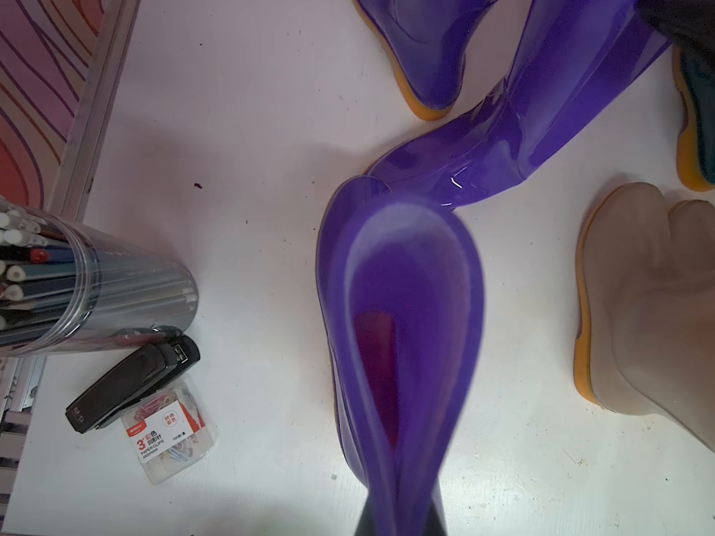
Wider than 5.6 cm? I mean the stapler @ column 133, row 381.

nope

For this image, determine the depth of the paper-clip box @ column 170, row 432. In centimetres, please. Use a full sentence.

The camera sees the paper-clip box @ column 170, row 432 at a depth of 30 cm.

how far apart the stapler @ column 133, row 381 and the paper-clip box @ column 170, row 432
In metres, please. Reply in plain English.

Straight-line distance, the stapler @ column 133, row 381 to the paper-clip box @ column 170, row 432: 0.05 m.

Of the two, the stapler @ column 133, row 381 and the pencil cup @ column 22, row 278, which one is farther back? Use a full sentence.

Of the stapler @ column 133, row 381 and the pencil cup @ column 22, row 278, the more distant from the viewpoint is the stapler.

